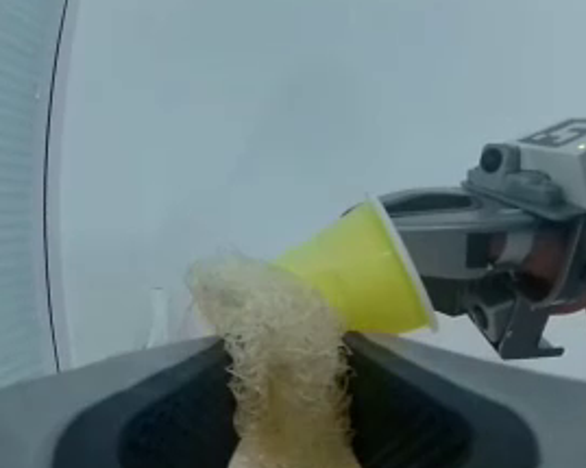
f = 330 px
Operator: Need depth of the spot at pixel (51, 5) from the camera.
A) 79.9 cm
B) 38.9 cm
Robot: B
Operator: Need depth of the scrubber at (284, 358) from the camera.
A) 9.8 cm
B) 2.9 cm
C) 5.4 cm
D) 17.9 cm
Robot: A
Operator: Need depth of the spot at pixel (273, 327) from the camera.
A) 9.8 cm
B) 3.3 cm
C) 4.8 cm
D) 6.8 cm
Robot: A
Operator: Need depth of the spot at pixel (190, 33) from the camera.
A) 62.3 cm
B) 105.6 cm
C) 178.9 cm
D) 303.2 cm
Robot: A
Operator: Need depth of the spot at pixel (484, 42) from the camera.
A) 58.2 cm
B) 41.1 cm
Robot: A
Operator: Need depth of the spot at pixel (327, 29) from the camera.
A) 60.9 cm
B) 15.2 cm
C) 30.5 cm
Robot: A
